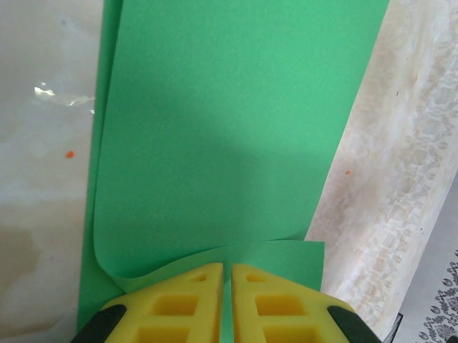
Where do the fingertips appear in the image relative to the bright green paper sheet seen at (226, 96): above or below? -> below
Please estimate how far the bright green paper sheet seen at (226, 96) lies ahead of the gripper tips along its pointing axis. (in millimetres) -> 5
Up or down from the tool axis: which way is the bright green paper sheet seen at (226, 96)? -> up
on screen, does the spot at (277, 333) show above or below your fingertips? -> below
